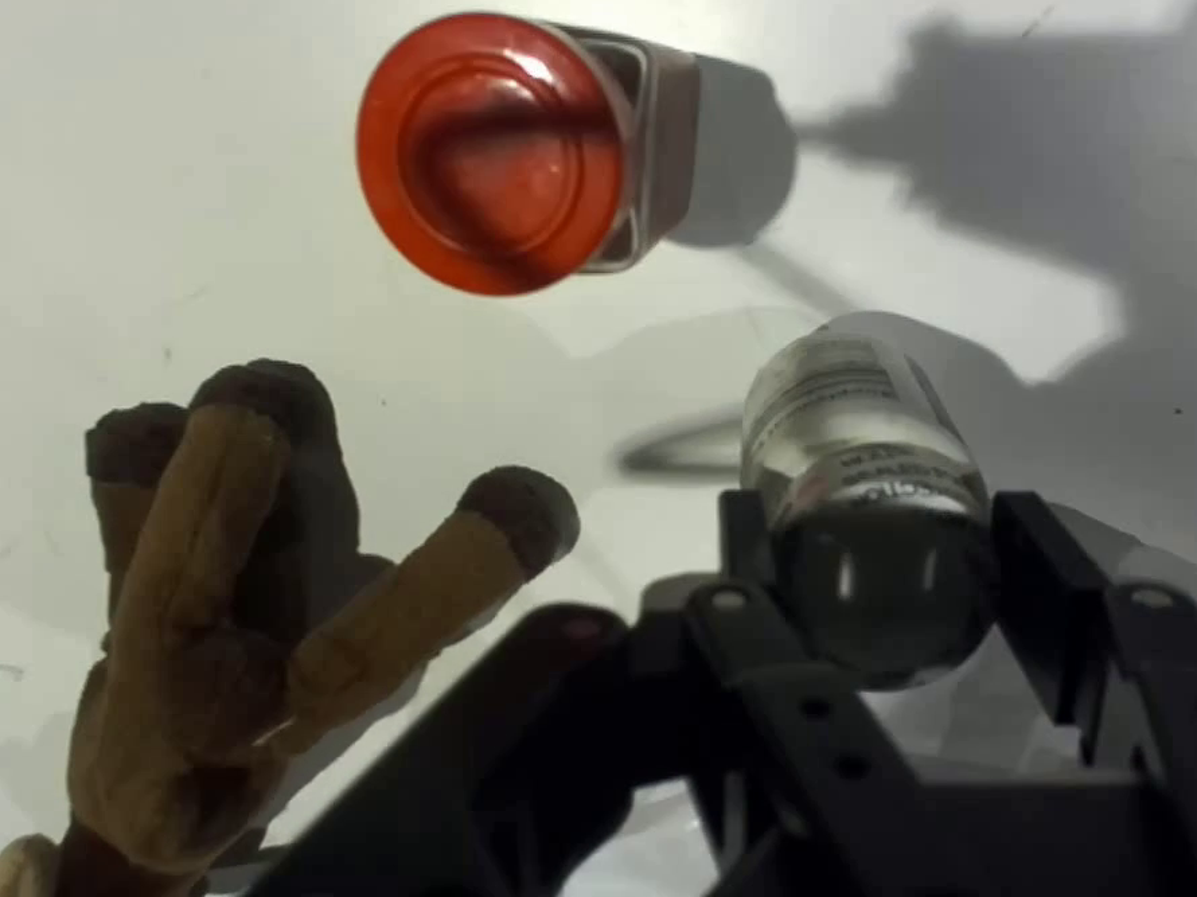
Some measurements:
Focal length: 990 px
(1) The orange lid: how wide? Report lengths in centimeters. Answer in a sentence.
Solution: To fit around the orange lid, the fingers should spread 4.3 centimeters.
